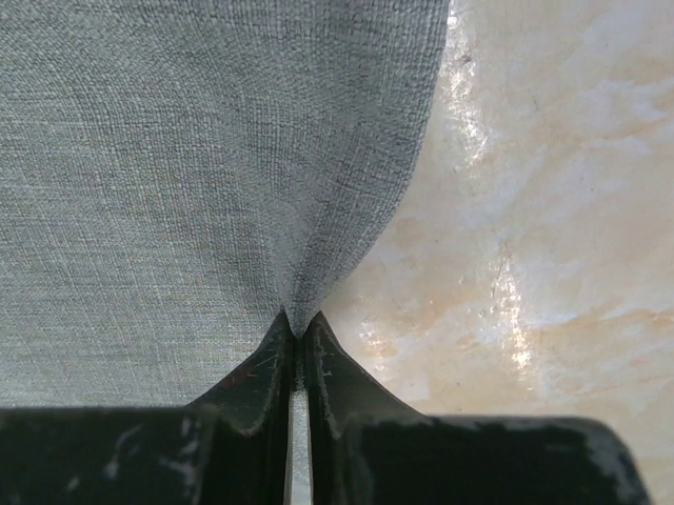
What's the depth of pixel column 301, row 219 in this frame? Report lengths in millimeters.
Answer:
126 mm
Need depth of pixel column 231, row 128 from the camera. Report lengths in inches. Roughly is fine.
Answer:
4 in
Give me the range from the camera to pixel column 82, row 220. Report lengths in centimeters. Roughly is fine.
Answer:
12 cm
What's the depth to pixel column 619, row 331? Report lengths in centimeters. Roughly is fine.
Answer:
16 cm
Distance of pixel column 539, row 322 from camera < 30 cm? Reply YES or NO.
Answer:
YES
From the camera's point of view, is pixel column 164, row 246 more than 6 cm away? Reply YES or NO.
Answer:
YES
